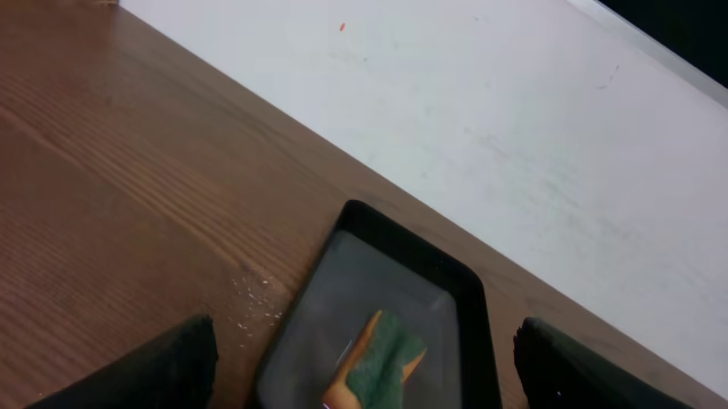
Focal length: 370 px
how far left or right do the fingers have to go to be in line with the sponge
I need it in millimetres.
17 millimeters to the right
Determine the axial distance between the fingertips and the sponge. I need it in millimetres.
about 139 millimeters
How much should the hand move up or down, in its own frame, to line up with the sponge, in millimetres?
159 millimeters down
